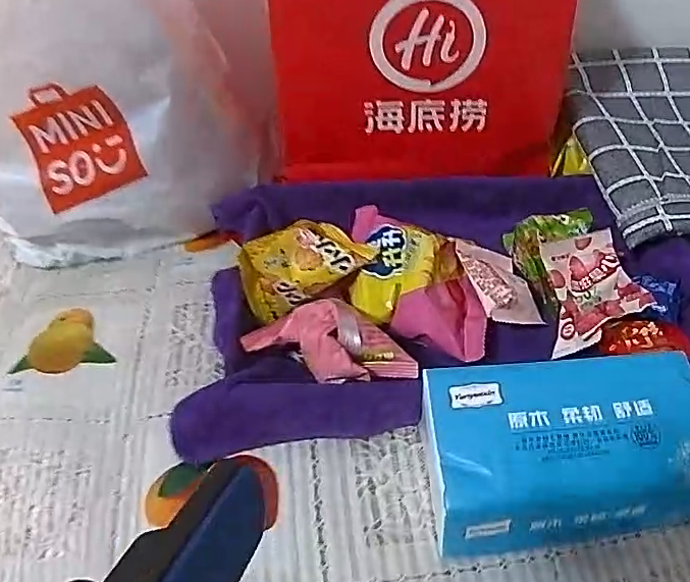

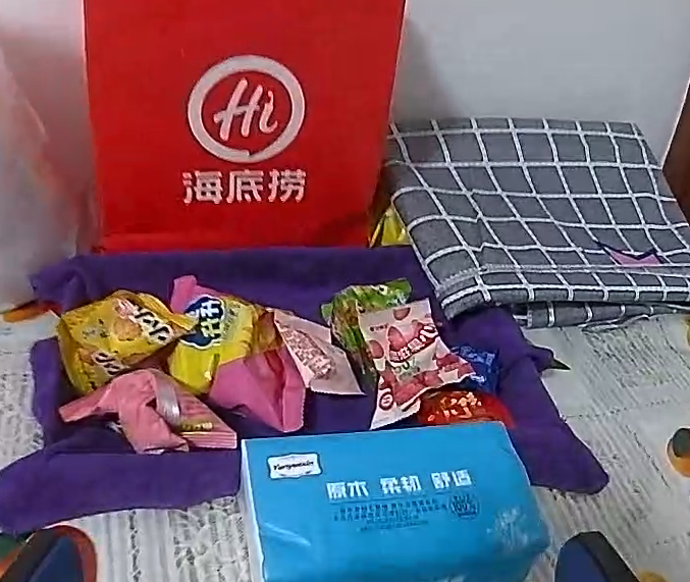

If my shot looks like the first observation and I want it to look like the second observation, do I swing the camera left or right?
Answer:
right
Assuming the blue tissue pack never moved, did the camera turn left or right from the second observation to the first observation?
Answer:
left
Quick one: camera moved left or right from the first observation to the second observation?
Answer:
right
